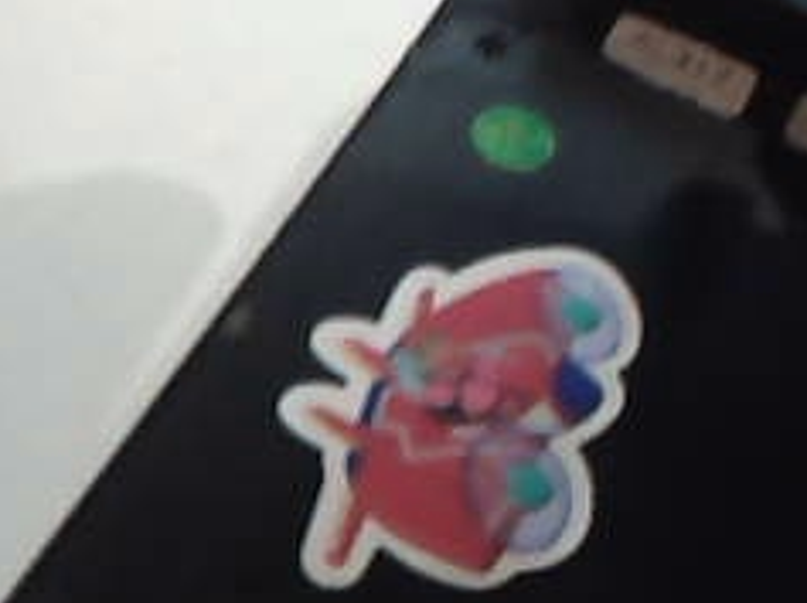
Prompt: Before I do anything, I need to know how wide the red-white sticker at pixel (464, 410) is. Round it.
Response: Close to 3 centimetres.

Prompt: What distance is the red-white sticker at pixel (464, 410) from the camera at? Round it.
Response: Looks like 16 centimetres.

